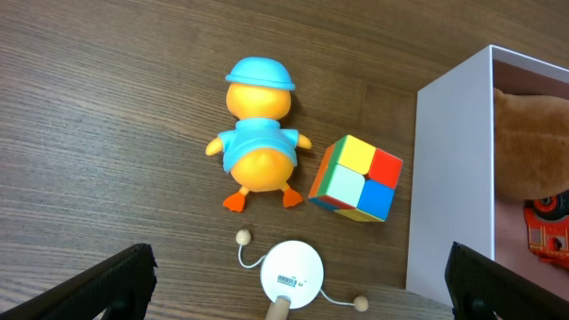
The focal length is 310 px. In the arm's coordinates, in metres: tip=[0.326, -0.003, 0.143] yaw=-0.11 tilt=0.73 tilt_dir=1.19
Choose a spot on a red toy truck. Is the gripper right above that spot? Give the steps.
Red toy truck: at (563, 216)
Spot straight below the gripper: (254, 238)
Gap right in the image ≈ 0.277 m
Gap up in the image ≈ 0.021 m
Image right, in the arm's axes = (cos(yaw), sin(yaw)) = (cos(-0.11), sin(-0.11)) = (0.994, -0.110)
Image up, in the arm's axes = (-sin(yaw), cos(yaw)) = (0.110, 0.994)
Move = gap right × image right + gap up × image up = 0.277 × (0.994, -0.110) + 0.021 × (0.110, 0.994) = (0.278, -0.010) m
Goal = tip + move = (0.326, -0.003) + (0.278, -0.010) = (0.604, -0.013) m
Distance to move = √(0.278² + (-0.010)²) = 0.278 m
Lined up (within 0.02 m)? 0.278 ≥ 0.02, so no
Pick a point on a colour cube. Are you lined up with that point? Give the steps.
Colour cube: at (354, 184)
Spot straight below the gripper: (254, 238)
Gap right in the image ≈ 0.065 m
Gap up in the image ≈ 0.039 m
Image right, in the arm's axes = (cos(yaw), sin(yaw)) = (cos(-0.11), sin(-0.11)) = (0.994, -0.110)
Image up, in the arm's axes = (-sin(yaw), cos(yaw)) = (0.110, 0.994)
Move = gap right × image right + gap up × image up = 0.065 × (0.994, -0.110) + 0.039 × (0.110, 0.994) = (0.069, 0.032) m
Goal = tip + move = (0.326, -0.003) + (0.069, 0.032) = (0.395, 0.029) m
Distance to move = √(0.069² + 0.032²) = 0.076 m
Lined up (within 0.02 m)? 0.076 ≥ 0.02, so no
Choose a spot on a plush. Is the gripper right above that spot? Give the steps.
Plush: at (547, 134)
Spot straight below the gripper: (254, 238)
Gap right in the image ≈ 0.232 m
Gap up in the image ≈ 0.086 m
Image right, in the arm's axes = (cos(yaw), sin(yaw)) = (cos(-0.11), sin(-0.11)) = (0.994, -0.110)
Image up, in the arm's axes = (-sin(yaw), cos(yaw)) = (0.110, 0.994)
Move = gap right × image right + gap up × image up = 0.232 × (0.994, -0.110) + 0.086 × (0.110, 0.994) = (0.240, 0.060) m
Goal = tip + move = (0.326, -0.003) + (0.240, 0.060) = (0.566, 0.057) m
Distance to move = √(0.240² + 0.060²) = 0.247 m
Lined up (within 0.02 m)? 0.247 ≥ 0.02, so no
